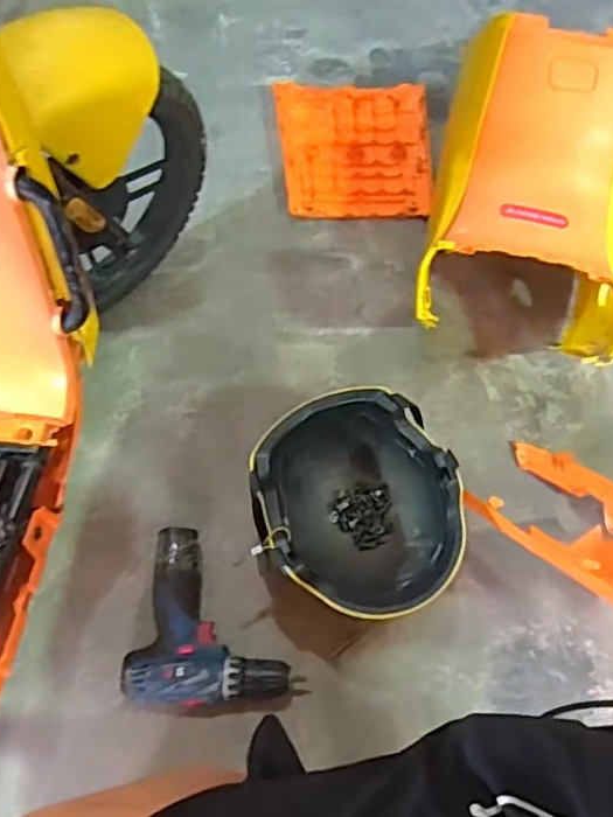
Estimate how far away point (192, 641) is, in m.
0.794
